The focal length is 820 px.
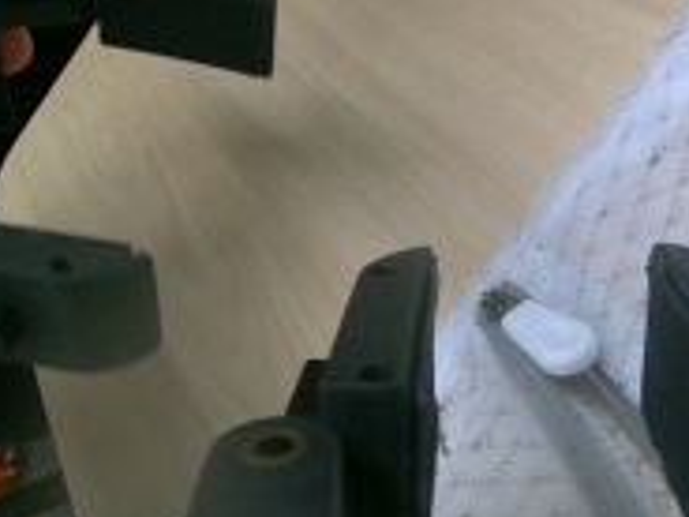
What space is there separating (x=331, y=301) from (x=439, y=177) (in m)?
0.039

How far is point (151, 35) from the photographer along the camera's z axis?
192mm

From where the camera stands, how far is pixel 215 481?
0.068m

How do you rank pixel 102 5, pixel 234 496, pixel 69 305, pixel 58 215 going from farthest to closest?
pixel 58 215 > pixel 102 5 > pixel 69 305 > pixel 234 496

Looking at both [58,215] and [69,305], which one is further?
[58,215]

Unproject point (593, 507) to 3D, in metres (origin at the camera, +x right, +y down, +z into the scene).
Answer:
(0.041, 0.041, 0.128)

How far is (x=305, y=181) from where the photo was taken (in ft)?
0.717

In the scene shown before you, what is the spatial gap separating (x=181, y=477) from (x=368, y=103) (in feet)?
0.347

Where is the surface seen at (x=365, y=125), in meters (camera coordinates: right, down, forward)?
(0.006, -0.034, 0.209)

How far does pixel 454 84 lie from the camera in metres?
0.189

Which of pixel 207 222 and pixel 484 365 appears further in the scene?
pixel 207 222

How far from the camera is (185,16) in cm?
18.7

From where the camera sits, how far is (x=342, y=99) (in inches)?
8.61

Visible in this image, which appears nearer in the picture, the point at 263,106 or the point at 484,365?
the point at 484,365

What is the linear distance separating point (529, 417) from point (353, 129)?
0.317 ft

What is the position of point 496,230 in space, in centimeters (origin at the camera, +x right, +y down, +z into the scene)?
(3.1, -0.6, 16.5)

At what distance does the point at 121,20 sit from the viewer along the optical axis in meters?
0.190

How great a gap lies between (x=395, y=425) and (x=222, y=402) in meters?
0.145

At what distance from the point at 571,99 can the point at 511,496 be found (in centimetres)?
7.9

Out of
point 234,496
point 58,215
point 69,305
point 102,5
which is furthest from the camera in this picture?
point 58,215

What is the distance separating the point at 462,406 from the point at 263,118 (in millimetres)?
122

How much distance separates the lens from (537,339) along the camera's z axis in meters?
0.144

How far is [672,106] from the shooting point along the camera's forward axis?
14.3cm
